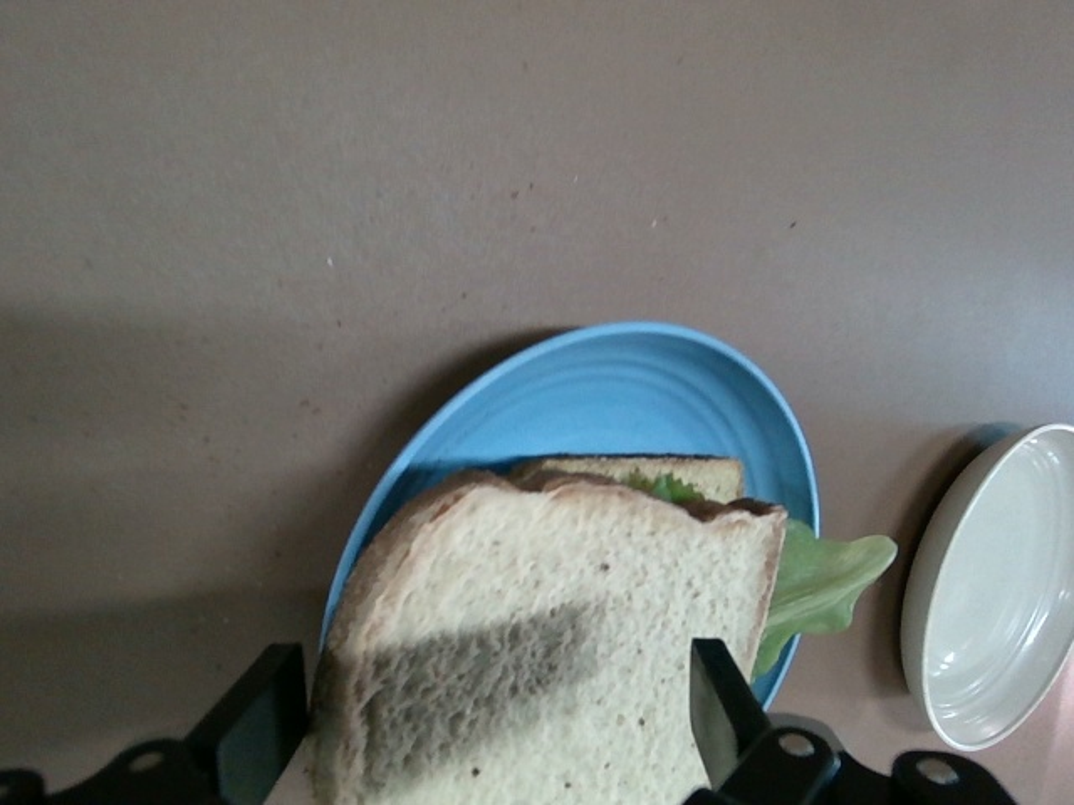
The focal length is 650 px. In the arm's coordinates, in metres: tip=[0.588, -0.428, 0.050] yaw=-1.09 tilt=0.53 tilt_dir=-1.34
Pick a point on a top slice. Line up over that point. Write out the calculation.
Top slice: at (539, 654)
Going straight down, the gripper lands at: (496, 649)
Offset right in the picture ≈ 0.012 m
Offset up in the picture ≈ -0.006 m
Picture right, in the arm's axes = (cos(yaw), sin(yaw)) = (cos(-1.09), sin(-1.09)) = (0.462, -0.887)
Picture up, in the arm's axes = (-sin(yaw), cos(yaw)) = (0.887, 0.462)
Move = offset right * picture right + offset up * picture up = 0.012 * (0.462, -0.887) + (-0.006) * (0.887, 0.462) = (0.000, -0.013) m
Target = tip + move = (0.588, -0.428) + (0.000, -0.013) = (0.588, -0.441) m
Distance to move = sqrt(0.000^2 + (-0.013)^2) = 0.013 m
Lined up to begin with (within 0.02 m)? 0.013 < 0.02, so yes
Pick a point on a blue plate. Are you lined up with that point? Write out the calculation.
Blue plate: at (638, 393)
Going straight down, the gripper lands at: (496, 649)
Offset right in the picture ≈ 0.080 m
Offset up in the picture ≈ 0.051 m
Picture right, in the arm's axes = (cos(yaw), sin(yaw)) = (cos(-1.09), sin(-1.09)) = (0.462, -0.887)
Picture up, in the arm's axes = (-sin(yaw), cos(yaw)) = (0.887, 0.462)
Move = offset right * picture right + offset up * picture up = 0.080 * (0.462, -0.887) + 0.051 * (0.887, 0.462) = (0.082, -0.047) m
Target = tip + move = (0.588, -0.428) + (0.082, -0.047) = (0.670, -0.475) m
Distance to move = sqrt(0.082^2 + (-0.047)^2) = 0.095 m
Lined up (within 0.02 m)? 0.095 >= 0.02, so no
